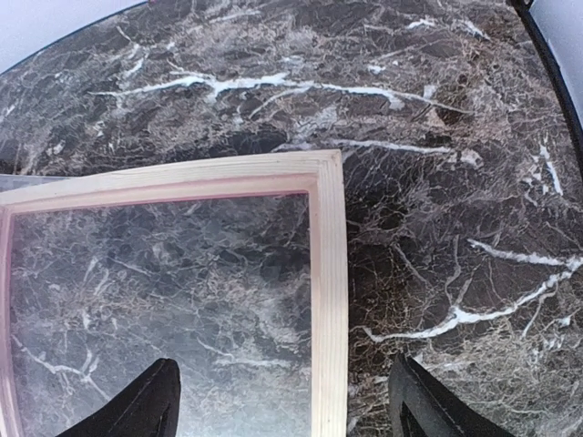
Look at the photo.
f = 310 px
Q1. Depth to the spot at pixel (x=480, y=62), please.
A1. The camera is separated from the spot at pixel (x=480, y=62) by 0.191 m.

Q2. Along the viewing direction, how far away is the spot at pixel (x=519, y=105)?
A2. Seen from the camera, the spot at pixel (x=519, y=105) lies at a depth of 0.179 m.

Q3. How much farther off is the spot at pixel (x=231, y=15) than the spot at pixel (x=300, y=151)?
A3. How much farther the spot at pixel (x=231, y=15) is than the spot at pixel (x=300, y=151) from the camera: 0.051 m.

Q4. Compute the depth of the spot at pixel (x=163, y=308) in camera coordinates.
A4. In this image, the depth of the spot at pixel (x=163, y=308) is roughly 0.193 m.

